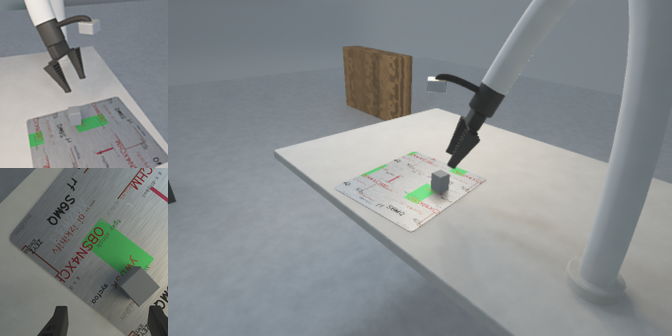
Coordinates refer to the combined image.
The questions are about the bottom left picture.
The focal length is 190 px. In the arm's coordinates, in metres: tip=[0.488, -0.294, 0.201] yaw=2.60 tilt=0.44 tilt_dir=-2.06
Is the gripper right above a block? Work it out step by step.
Block: pixel (138, 285)
Where the gripper would land: (105, 294)
Gap right in the picture ≈ 0.036 m
Gap up in the picture ≈ 0.018 m
Picture right, in the arm's axes = (cos(yaw), sin(yaw)) = (cos(2.60), sin(2.60)) = (-0.857, 0.516)
Picture up, in the arm's axes = (-sin(yaw), cos(yaw)) = (-0.516, -0.857)
Move = gap right × picture right + gap up × picture up = 0.036 × (-0.857, 0.516) + 0.018 × (-0.516, -0.857) = (-0.040, 0.003) m
Goal = tip + move = (0.488, -0.294) + (-0.040, 0.003) = (0.448, -0.291) m
Distance to move = √((-0.040)² + 0.003²) = 0.040 m
Lined up (within 0.02 m)? 0.040 ≥ 0.02, so no
